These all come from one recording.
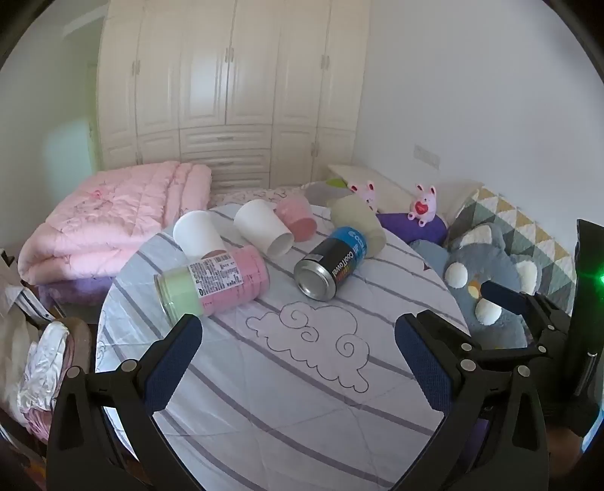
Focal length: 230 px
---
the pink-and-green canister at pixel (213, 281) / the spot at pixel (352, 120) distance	213.1 centimetres
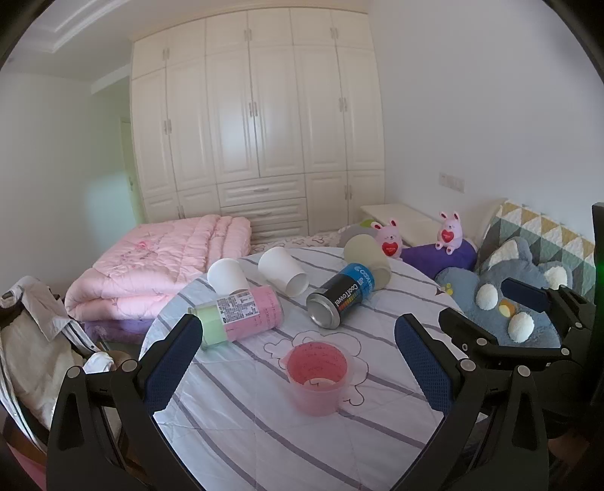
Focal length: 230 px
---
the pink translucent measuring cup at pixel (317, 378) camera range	25.2 centimetres
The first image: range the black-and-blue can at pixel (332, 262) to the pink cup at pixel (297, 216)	13.1 centimetres
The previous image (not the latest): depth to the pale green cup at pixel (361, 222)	37.2 centimetres
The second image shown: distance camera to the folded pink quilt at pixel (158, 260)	97.1 centimetres
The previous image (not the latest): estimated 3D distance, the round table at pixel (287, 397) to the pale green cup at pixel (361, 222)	28.3 centimetres
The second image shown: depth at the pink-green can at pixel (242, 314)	30.4 centimetres
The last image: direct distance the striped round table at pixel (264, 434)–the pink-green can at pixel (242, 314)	16.5 centimetres
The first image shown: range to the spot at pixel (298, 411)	18.1 centimetres
